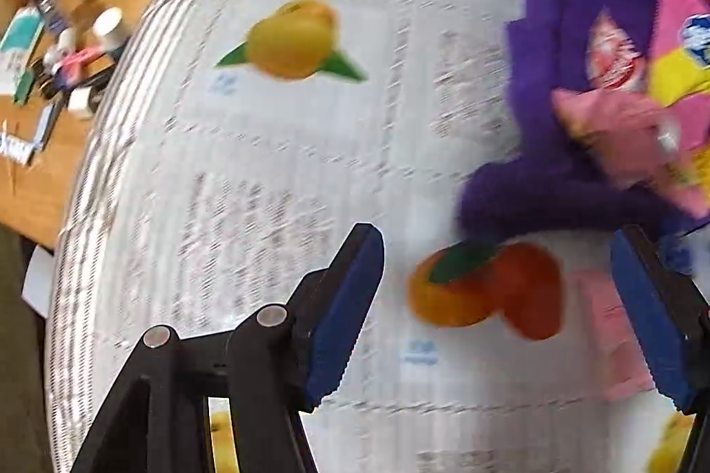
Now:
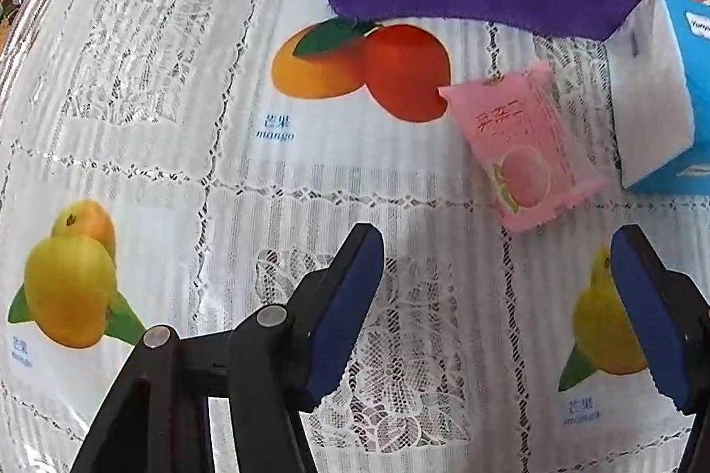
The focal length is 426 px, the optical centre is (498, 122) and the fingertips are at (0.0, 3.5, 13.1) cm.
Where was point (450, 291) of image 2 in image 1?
[565, 463]
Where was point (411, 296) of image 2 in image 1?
out of view
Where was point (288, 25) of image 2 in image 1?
[416, 247]
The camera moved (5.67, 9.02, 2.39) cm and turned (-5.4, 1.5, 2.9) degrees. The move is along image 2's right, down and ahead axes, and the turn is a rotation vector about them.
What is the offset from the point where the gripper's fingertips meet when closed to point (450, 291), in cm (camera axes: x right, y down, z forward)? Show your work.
Same point in image 1: (565, 463)
Lens distortion: too large to triangulate
Estimated depth ~ 15.6 cm
Right of the camera ~ -1.9 cm
Down from the camera ~ 6.6 cm
From the fingertips = (right, down, depth) - fingertips = (-1.9, 6.6, 15.6) - (0.0, 3.5, 13.1) = (-1.9, 3.1, 2.5) cm
If I closed now, would that point be between the fingertips? no
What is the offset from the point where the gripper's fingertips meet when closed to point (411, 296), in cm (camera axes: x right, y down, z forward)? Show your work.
Same point in image 1: out of view, so can't triangulate
Estimated depth ~ 15.1 cm
Right of the camera ~ -3.3 cm
Down from the camera ~ 6.7 cm
From the fingertips = (right, down, depth) - fingertips = (-3.3, 6.7, 15.1) - (0.0, 3.5, 13.1) = (-3.3, 3.2, 2.0) cm
If I closed now, would that point be between the fingertips? no
